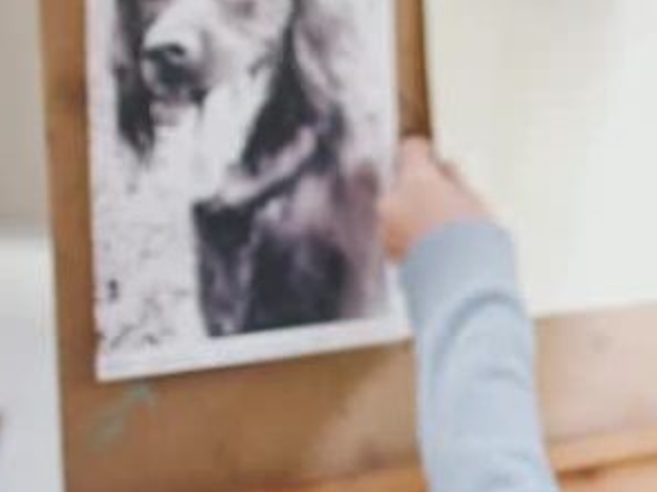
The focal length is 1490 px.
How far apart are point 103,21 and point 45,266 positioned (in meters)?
0.83

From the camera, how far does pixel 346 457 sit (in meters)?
0.90

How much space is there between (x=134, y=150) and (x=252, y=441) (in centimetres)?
18

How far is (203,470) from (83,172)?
0.19m

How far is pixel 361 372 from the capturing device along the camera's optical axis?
91 cm

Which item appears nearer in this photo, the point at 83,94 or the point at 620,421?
the point at 83,94

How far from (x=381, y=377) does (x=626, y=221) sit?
19 centimetres

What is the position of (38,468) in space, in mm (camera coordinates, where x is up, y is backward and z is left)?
(-186, -1284, 240)

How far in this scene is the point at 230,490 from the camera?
0.88 meters

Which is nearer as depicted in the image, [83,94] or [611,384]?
[83,94]

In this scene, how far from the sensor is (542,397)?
0.95m

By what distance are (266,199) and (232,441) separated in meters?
0.14

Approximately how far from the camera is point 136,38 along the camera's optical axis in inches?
32.5

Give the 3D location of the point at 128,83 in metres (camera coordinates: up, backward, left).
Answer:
(0.09, -0.83, 0.11)

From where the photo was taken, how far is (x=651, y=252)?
970 millimetres

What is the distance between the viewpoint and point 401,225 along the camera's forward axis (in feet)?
2.84

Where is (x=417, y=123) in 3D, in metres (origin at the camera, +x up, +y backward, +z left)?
(0.07, -0.90, -0.05)

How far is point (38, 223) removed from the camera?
1705 millimetres

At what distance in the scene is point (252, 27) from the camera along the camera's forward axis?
2.80ft

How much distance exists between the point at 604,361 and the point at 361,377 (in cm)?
17
